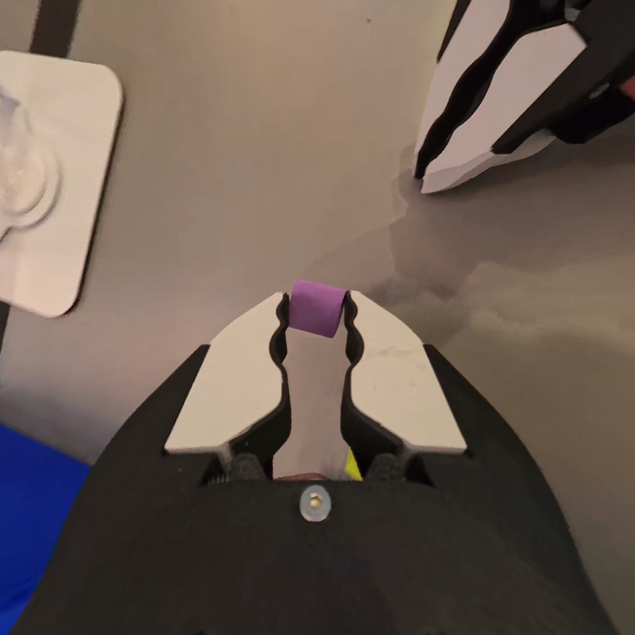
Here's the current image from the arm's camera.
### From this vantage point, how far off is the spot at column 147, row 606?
3.8 centimetres from the camera.

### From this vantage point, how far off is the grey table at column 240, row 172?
21.5 centimetres from the camera.

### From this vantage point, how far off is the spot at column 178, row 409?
7.0 centimetres from the camera.

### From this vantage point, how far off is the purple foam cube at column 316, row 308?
13.1 centimetres from the camera.

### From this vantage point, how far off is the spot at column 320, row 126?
20.3 centimetres from the camera.

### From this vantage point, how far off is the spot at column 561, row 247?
17.5 centimetres from the camera.

